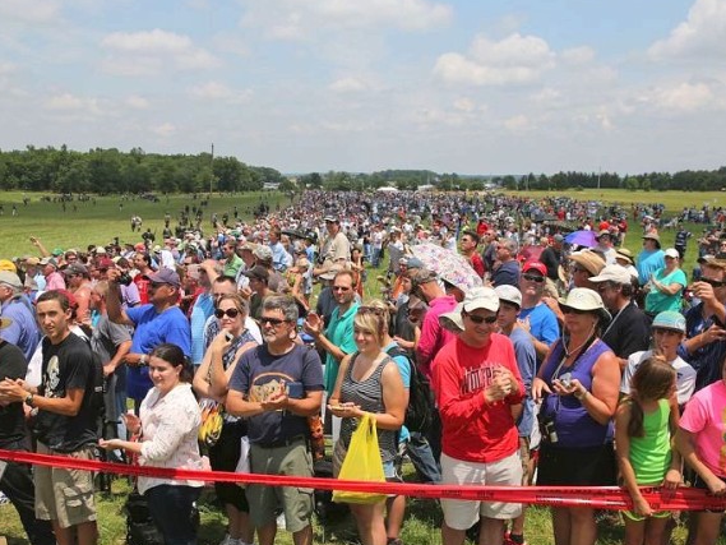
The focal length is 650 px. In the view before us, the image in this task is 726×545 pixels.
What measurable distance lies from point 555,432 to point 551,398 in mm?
218

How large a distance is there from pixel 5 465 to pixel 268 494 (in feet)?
6.22

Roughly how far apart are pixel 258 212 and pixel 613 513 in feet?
205

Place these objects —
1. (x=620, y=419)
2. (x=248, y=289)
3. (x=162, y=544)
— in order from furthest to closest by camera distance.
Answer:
(x=248, y=289)
(x=162, y=544)
(x=620, y=419)

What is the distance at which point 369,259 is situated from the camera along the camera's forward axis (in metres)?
28.4

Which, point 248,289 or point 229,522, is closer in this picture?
point 229,522

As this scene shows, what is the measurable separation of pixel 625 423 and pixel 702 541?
95 cm

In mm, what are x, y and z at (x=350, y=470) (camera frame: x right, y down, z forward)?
(-83, 1274, 4093)

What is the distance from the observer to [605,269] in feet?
17.4

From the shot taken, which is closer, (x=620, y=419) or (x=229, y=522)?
(x=620, y=419)

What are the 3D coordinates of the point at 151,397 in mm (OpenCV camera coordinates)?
(-1436, 850, 4328)

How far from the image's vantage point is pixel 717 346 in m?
5.27

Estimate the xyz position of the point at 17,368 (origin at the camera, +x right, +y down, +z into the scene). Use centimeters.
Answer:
(-244, 68, 451)

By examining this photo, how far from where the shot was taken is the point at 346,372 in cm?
441

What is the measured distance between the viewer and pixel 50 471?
437 centimetres

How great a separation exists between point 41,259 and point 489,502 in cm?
1198

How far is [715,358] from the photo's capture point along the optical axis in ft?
17.2

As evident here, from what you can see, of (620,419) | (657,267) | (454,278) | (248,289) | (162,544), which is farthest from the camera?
(657,267)

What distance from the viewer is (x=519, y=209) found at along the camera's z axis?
6457cm

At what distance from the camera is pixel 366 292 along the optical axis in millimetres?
19669

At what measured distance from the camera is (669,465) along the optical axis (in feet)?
13.1

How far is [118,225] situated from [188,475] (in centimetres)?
6050

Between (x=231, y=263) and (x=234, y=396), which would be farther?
(x=231, y=263)
